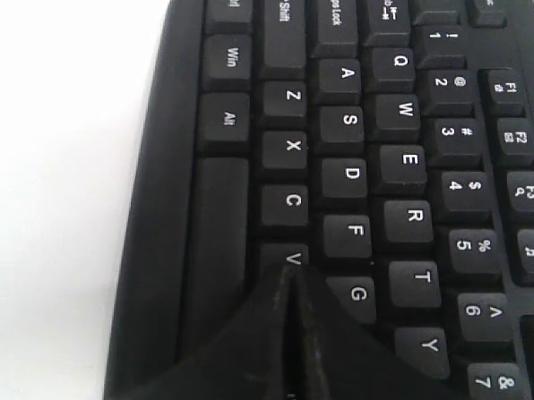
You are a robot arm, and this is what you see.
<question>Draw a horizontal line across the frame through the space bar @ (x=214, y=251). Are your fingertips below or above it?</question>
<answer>below</answer>
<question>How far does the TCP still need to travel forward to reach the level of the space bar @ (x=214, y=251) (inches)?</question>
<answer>0.7 in</answer>
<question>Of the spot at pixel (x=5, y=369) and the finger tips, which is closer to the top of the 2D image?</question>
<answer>the finger tips</answer>
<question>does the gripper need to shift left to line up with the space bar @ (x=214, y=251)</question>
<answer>yep</answer>
